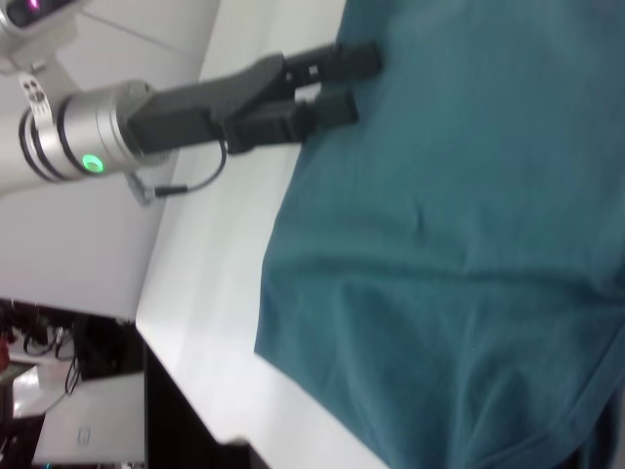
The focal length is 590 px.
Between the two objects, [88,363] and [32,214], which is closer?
[32,214]

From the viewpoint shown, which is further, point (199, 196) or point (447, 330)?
point (199, 196)

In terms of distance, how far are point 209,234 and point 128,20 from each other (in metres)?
0.400

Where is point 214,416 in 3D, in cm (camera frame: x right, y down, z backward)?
(-8.5, 14.7, -48.9)

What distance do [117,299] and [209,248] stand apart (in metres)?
0.308

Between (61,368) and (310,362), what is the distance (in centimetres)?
175.4

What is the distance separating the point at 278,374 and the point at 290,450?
0.054 m

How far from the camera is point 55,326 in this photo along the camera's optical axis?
69.81 inches

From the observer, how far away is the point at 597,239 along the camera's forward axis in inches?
7.67

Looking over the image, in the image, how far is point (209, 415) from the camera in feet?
1.633

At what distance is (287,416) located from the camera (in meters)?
0.384

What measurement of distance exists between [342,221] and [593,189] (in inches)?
5.51

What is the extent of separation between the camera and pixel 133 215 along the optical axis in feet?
2.818

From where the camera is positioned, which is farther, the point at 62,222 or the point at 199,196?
the point at 62,222

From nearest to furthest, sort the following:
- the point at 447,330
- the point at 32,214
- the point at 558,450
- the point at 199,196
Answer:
the point at 558,450, the point at 447,330, the point at 199,196, the point at 32,214

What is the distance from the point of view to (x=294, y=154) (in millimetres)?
478

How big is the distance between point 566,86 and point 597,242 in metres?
0.058

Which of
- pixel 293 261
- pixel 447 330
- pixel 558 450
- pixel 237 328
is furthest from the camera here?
pixel 237 328

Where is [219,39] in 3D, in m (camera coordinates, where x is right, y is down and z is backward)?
(-0.131, -0.263, -0.790)

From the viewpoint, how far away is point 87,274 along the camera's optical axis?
0.832 m

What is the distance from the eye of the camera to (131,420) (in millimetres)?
1902

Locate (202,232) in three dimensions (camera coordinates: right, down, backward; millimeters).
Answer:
(-127, -6, -648)

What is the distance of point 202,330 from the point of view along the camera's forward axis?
568 mm
